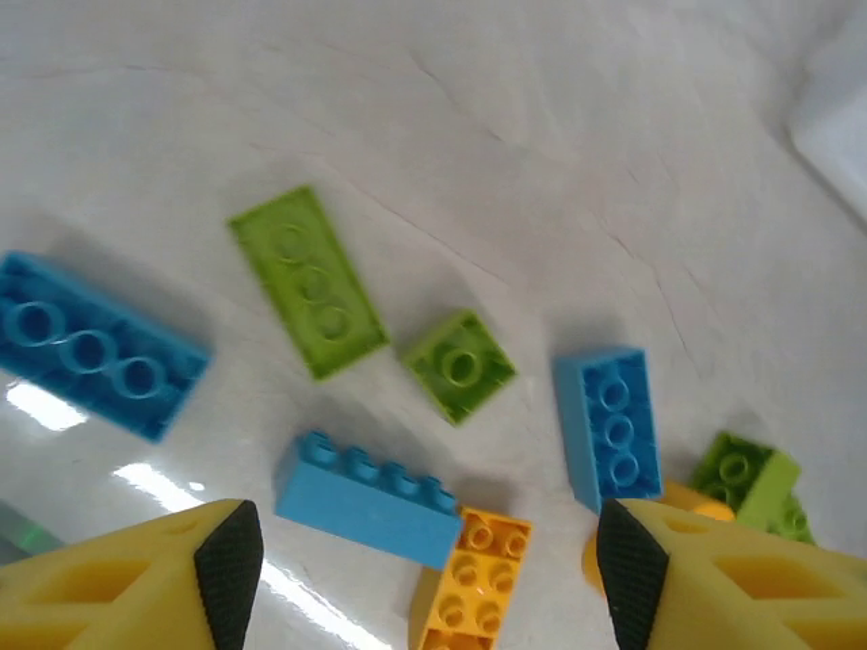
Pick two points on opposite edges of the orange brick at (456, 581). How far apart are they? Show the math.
Actual size ≈ 3.5 cm
Edges: (425, 571), (510, 599)
Size in the image = sqrt((510 - 425)^2 + (599 - 571)^2) = 89 px
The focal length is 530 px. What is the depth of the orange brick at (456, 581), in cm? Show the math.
Distance = focal length * actual size / size in the image = 530 * 3.5 / 89 = 20.8 cm
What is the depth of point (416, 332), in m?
0.21
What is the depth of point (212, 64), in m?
0.18
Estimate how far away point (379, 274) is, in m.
0.20
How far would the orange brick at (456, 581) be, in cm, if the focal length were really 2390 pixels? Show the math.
Distance = focal length * actual size / size in the image = 2390 * 3.5 / 89 = 94.0 cm
